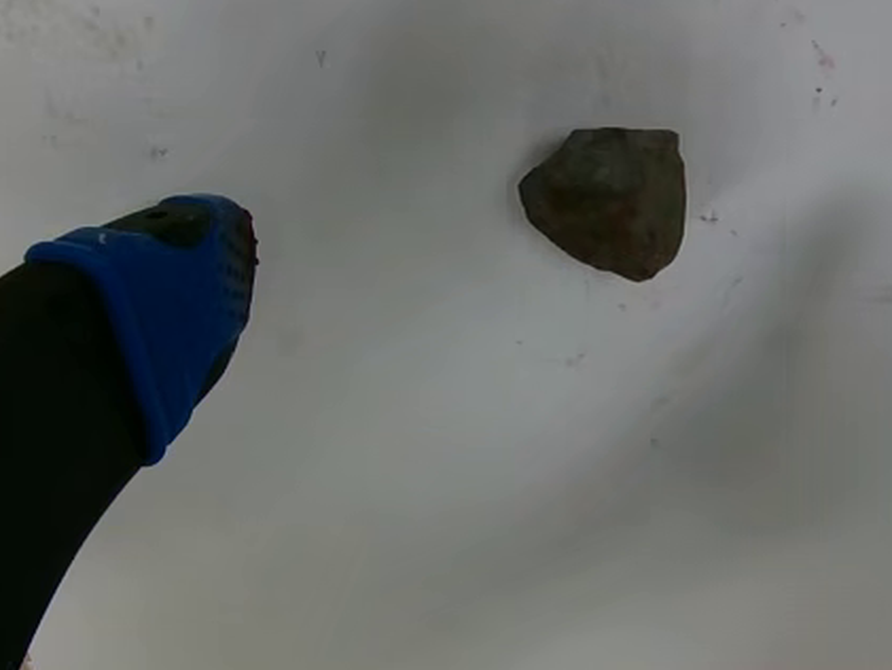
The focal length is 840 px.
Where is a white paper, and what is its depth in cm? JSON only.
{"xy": [475, 560], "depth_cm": 17.9}
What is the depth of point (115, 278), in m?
0.09
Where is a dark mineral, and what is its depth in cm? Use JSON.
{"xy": [611, 200], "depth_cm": 11.8}
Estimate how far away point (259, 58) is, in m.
0.13
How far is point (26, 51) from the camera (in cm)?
12.7
